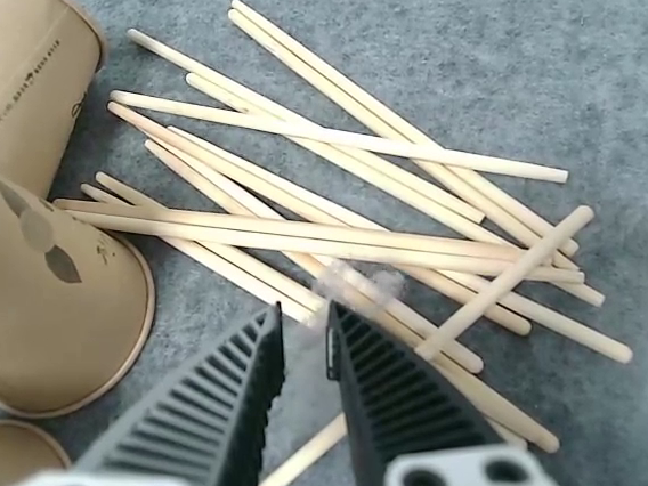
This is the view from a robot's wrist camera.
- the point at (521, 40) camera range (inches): 8
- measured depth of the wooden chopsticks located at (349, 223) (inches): 8
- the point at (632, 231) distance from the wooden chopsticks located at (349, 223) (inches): 4
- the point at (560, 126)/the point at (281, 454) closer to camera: point at (281, 454)
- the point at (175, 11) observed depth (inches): 10
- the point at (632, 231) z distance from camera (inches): 7
